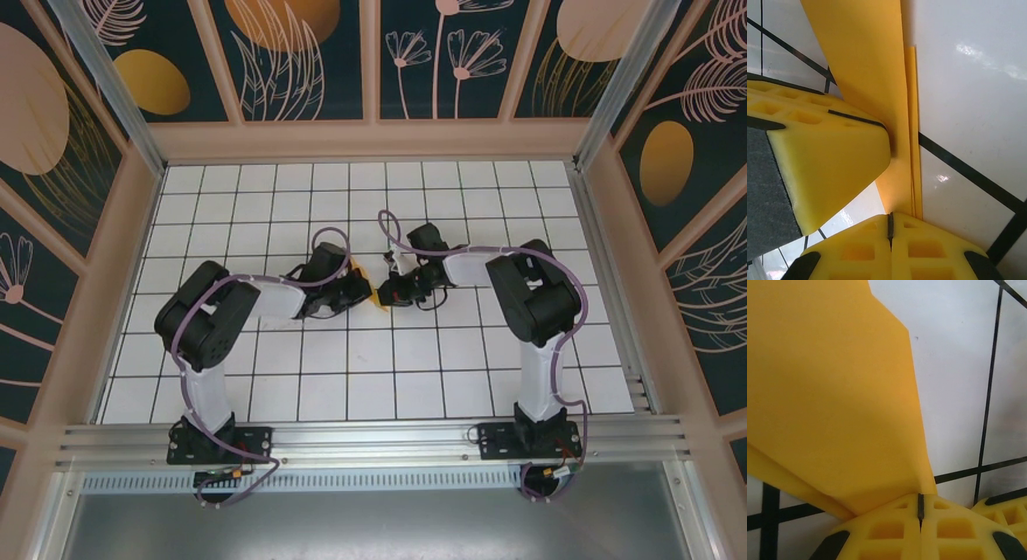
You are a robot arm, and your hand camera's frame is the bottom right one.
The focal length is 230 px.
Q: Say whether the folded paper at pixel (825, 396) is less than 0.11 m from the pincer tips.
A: Yes.
